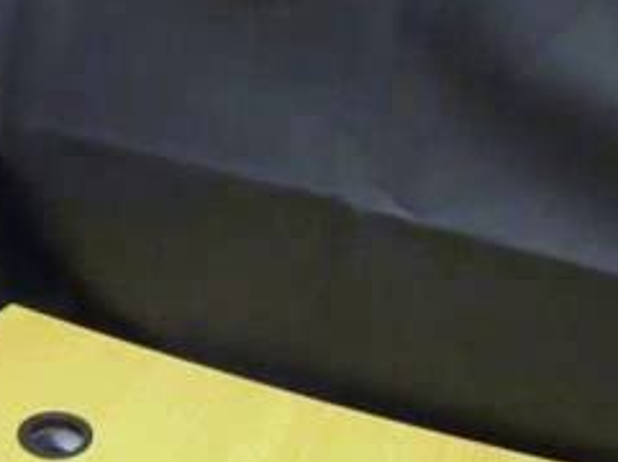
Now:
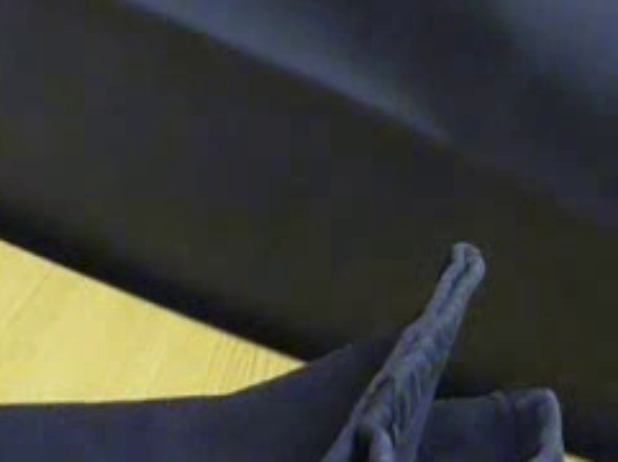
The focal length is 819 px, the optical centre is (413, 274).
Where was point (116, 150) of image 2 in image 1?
[519, 355]
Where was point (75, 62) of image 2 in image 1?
[478, 294]
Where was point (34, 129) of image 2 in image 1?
[449, 348]
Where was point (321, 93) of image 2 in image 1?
out of view
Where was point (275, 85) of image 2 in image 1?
out of view
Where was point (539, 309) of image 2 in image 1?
out of view
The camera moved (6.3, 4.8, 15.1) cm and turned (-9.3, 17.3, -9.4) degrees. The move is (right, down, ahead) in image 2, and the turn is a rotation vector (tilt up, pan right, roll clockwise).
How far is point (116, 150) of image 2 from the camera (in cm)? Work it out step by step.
Same point in image 1: (519, 355)
Lens distortion: too large to triangulate
Estimated depth ≈ 44.0 cm
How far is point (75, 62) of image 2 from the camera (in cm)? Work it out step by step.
Same point in image 1: (478, 294)
Lens distortion: too large to triangulate
Estimated depth ≈ 40.9 cm
